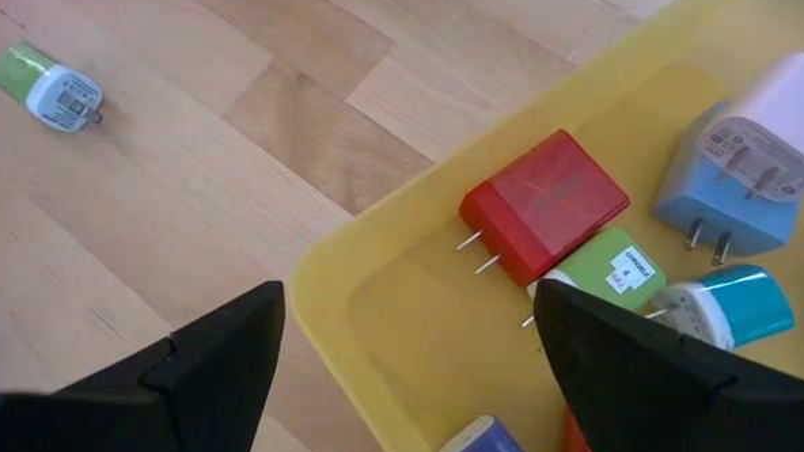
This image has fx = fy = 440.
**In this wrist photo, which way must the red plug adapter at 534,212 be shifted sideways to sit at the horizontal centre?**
left

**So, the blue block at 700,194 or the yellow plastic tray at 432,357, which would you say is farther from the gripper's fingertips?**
blue block

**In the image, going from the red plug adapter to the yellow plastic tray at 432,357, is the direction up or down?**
down

